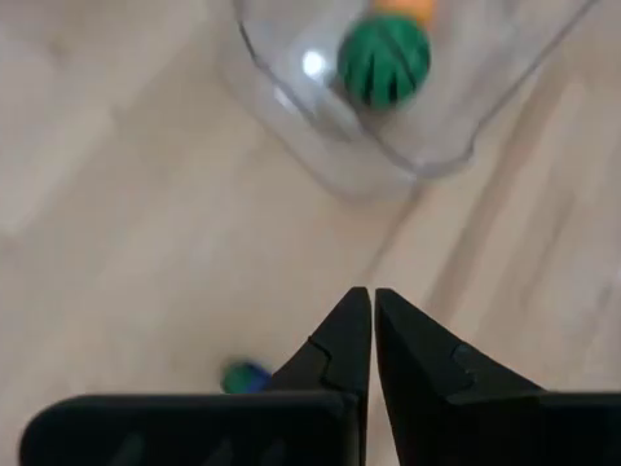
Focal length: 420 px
- distant one of the spot at 252,109, the spot at 518,383: the spot at 252,109
- true distance the spot at 10,51 to the spot at 616,285: 46.4 cm
- the spot at 9,386 distance from viewpoint: 23.4 cm
- the spot at 405,144 depth from viewpoint: 30.9 cm
